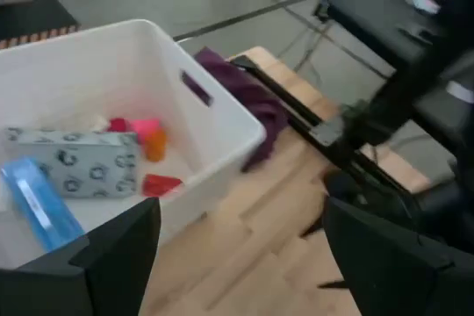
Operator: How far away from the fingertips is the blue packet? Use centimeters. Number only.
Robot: 36.8
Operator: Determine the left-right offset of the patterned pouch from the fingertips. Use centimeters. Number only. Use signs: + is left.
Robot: 23.6
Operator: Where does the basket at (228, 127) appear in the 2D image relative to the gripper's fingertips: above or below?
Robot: above
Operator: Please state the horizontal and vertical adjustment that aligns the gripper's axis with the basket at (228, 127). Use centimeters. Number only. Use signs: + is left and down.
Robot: [-0.6, 4.6]
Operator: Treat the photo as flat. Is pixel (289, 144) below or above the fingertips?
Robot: above
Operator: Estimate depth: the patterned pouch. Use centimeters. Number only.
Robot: 46.1
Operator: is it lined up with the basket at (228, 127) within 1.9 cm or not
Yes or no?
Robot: no
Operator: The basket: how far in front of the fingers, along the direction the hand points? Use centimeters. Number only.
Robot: 33.2
